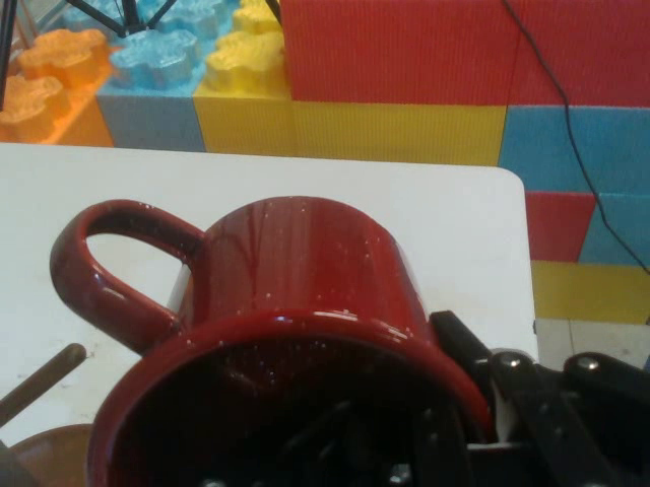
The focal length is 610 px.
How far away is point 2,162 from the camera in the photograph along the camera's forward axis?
2.148 feet

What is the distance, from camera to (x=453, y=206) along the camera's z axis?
0.56 m

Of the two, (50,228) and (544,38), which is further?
(544,38)

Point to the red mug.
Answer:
(295,294)

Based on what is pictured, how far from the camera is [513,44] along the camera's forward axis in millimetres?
790

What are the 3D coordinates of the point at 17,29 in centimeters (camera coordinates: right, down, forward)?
(-47.8, -33.2, 96.2)

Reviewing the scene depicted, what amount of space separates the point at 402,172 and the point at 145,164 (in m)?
0.26

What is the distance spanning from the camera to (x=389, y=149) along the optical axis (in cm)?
92.4

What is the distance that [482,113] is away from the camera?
0.86m

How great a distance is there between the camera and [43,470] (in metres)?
0.38

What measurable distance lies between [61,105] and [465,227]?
630 mm

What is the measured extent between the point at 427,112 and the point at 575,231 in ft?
1.11

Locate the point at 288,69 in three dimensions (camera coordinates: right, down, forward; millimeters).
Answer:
(-51, -240, 852)

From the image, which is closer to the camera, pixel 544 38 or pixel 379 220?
pixel 379 220

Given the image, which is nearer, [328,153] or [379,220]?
[379,220]

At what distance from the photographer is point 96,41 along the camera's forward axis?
3.183ft

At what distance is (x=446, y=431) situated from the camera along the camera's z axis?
109 mm

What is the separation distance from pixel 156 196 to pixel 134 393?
1.633ft
